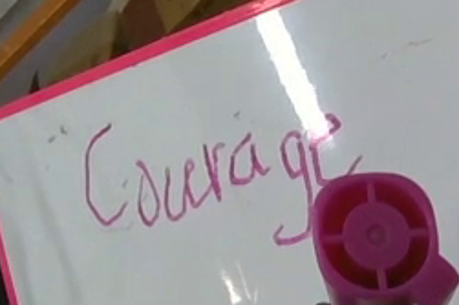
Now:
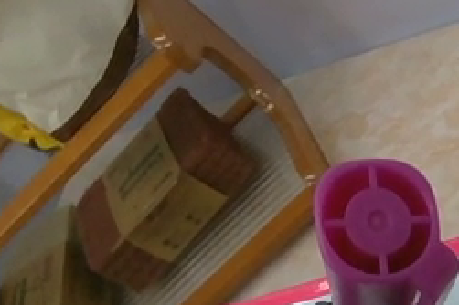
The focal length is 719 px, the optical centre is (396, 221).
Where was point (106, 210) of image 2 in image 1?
[153, 9]
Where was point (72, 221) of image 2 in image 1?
[118, 26]
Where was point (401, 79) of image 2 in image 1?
out of view
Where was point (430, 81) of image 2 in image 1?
out of view
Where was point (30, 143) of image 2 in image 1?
out of view
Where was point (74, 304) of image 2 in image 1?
hidden
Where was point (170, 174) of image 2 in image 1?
out of view
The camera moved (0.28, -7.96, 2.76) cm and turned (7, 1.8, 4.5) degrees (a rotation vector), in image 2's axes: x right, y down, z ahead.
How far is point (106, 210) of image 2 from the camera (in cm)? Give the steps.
Same point in image 1: (153, 9)
Lens distortion: small
With the camera's turn undone = (153, 9) rotated by (-7, -1.8, -4.5) degrees = (122, 120)
Shift in y = 120 − 210 = -90 px
Pixels from centre = 120 − 221 = -101 px
Depth = (focal length × move down − pixels from centre × move ahead) / shift = (719 × (-7.96) − (-101) × 2.76) / (-90) = (-5723.24 − (-278.76)) / (-90) = -5444.48 / (-90) = 60.5 cm
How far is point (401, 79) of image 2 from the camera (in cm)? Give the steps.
Same point in image 1: out of view, so can't triangulate
Estimated depth ≈ 57.2 cm
